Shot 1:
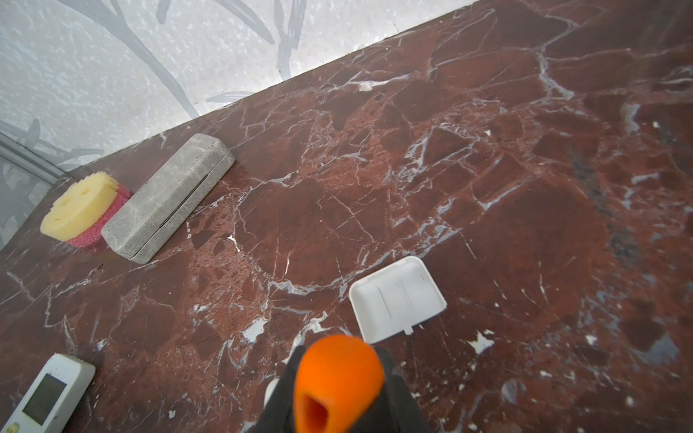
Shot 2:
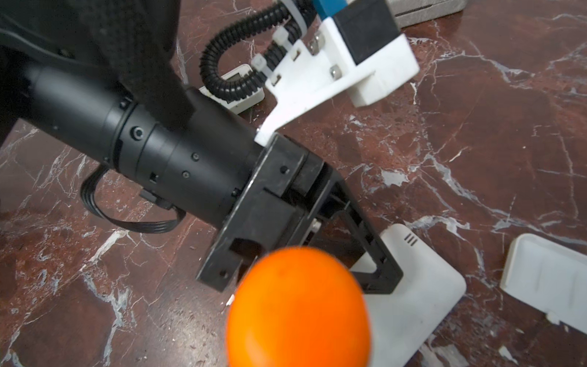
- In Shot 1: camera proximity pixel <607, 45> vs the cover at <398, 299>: The cover at <398, 299>.
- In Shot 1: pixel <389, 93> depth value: 295 millimetres.
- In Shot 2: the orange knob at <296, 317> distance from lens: 64 millimetres.
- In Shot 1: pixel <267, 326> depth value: 190 millimetres.
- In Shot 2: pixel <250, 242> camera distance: 107 millimetres.
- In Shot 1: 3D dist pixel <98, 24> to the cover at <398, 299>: 564 millimetres.
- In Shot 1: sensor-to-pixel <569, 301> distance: 138 millimetres.
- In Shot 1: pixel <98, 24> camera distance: 374 millimetres.
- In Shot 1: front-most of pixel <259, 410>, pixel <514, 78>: Pixel <259, 410>.
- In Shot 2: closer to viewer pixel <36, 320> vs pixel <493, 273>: Pixel <493, 273>.
